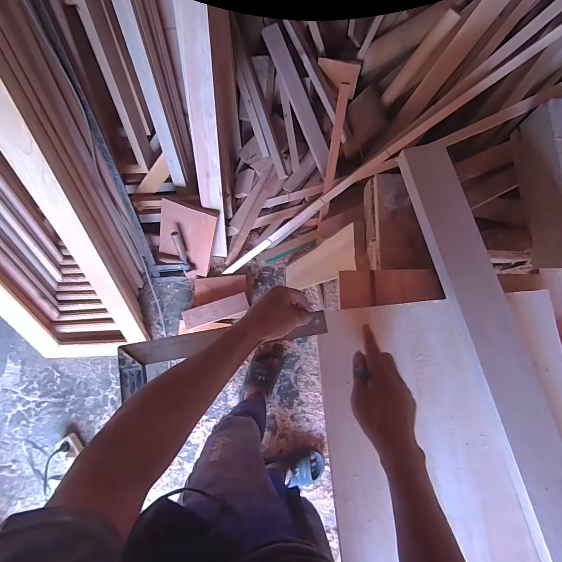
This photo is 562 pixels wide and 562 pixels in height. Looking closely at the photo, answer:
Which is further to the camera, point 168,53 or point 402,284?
point 168,53

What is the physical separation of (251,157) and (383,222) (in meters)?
0.74

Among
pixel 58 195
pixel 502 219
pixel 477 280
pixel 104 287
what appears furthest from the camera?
pixel 104 287

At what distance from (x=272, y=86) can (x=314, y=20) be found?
0.26 metres

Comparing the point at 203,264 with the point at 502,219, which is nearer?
the point at 502,219

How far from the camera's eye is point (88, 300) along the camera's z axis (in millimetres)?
1210

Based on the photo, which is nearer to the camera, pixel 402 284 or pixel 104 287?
pixel 402 284

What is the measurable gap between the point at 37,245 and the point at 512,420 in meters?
1.38

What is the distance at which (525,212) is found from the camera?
29.49 inches

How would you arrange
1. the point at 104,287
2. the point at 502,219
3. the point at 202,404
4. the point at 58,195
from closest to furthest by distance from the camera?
the point at 202,404
the point at 58,195
the point at 502,219
the point at 104,287

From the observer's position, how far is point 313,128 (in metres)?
1.17

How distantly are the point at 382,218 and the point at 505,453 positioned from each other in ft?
1.45

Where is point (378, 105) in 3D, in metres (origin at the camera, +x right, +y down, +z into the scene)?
(0.341, -0.613, 1.091)

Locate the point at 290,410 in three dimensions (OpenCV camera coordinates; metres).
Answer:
(0.037, 0.504, 1.218)

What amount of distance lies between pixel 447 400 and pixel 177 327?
39.50 inches

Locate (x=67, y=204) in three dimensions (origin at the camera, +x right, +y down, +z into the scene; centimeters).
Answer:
(-49.3, -17.6, 72.1)

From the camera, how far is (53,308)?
114.8 centimetres

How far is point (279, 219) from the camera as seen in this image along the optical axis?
1.28 meters

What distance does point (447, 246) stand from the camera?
518 mm

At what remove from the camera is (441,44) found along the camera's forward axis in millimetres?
940

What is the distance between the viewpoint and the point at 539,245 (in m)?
0.70

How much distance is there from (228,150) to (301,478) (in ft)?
4.10

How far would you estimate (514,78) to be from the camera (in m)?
0.86
